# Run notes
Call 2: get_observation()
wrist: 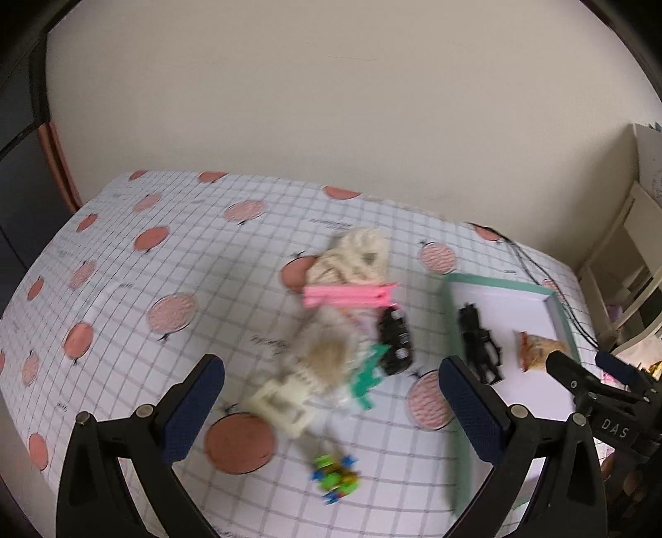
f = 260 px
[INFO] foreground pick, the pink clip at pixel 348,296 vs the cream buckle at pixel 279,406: The cream buckle
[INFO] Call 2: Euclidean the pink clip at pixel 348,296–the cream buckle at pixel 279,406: 0.127 m
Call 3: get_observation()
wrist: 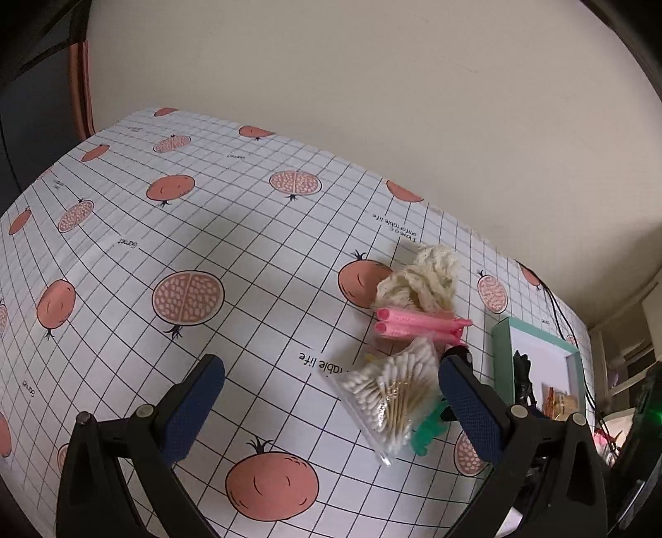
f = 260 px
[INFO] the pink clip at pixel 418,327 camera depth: 0.202 m
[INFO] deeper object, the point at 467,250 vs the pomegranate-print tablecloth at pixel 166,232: The point at 467,250
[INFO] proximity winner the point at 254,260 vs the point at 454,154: The point at 254,260
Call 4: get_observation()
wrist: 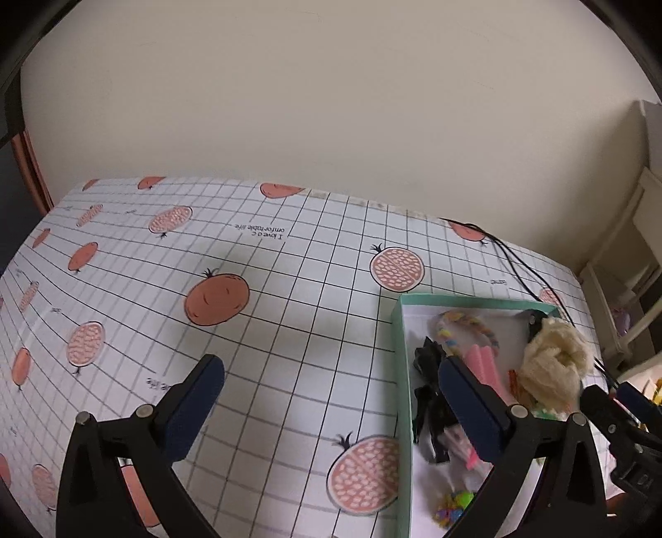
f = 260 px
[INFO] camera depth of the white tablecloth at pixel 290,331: 0.223 m
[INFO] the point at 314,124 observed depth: 0.333 m
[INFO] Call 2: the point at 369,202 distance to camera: 0.432 m
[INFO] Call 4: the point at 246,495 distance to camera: 0.133 m
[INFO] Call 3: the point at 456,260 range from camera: 0.253 m
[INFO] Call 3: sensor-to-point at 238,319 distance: 0.210 m
